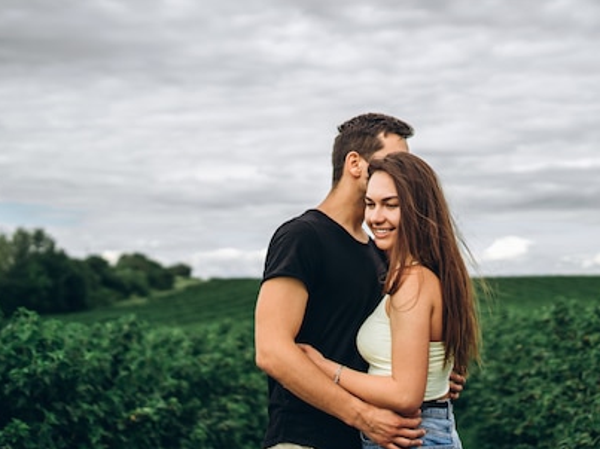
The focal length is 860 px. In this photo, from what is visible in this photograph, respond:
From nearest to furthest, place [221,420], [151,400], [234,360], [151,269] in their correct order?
[151,400], [221,420], [234,360], [151,269]

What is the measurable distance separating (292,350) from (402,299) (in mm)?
463

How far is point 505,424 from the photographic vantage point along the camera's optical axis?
426 inches

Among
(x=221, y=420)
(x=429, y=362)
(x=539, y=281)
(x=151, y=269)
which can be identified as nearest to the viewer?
(x=429, y=362)

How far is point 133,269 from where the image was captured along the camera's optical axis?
71885mm

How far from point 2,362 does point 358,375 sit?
3501mm

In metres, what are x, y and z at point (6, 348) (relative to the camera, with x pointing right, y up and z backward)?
(-2.00, -0.85, -6.07)

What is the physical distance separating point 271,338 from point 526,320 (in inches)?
483

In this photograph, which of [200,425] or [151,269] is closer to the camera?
[200,425]

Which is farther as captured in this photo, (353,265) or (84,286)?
(84,286)

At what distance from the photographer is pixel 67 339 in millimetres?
7198

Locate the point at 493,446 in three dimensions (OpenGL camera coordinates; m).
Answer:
(2.65, -3.05, -11.65)

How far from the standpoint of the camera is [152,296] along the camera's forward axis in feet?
219

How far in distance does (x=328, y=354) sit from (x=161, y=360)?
5848 millimetres

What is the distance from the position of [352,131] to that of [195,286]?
221 feet

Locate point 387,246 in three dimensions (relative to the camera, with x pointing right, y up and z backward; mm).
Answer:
(345, -85, -3371)

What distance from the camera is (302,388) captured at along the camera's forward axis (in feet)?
10.7

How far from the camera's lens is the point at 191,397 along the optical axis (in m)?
9.66

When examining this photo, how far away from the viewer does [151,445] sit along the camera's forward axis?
784 centimetres

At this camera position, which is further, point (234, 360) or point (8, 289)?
point (8, 289)

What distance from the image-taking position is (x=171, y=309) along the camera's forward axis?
57526 millimetres

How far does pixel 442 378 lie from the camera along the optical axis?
3363 millimetres

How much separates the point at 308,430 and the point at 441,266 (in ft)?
2.80
